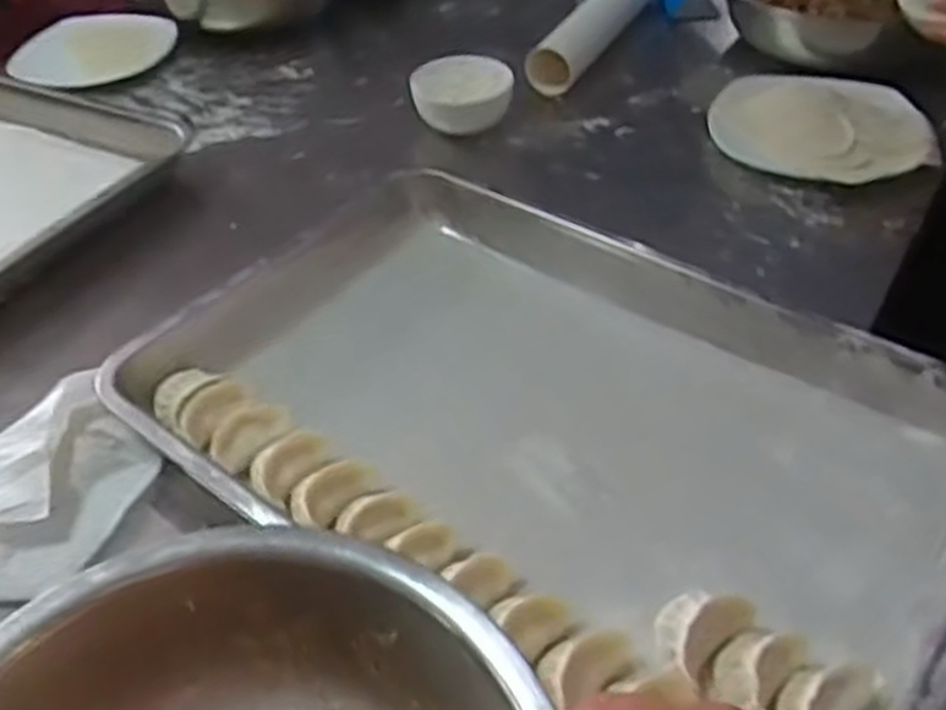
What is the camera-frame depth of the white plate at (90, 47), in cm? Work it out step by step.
Opposite edges: (6, 62), (177, 40)
True size across the view ~ 19.7 cm
Apparent size = sqrt((177 - 6)**2 + (62 - 40)**2) = 172 px
Focal length ~ 940 px
Depth = focal length * true size / apparent size = 940 * 19.7 / 172 = 107.7 cm
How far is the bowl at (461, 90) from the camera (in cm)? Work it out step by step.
Opposite edges: (410, 95), (513, 95)
True size across the view ~ 9.9 cm
Apparent size = 513 - 410 = 103 px
Depth = focal length * true size / apparent size = 940 * 9.9 / 103 = 90.3 cm
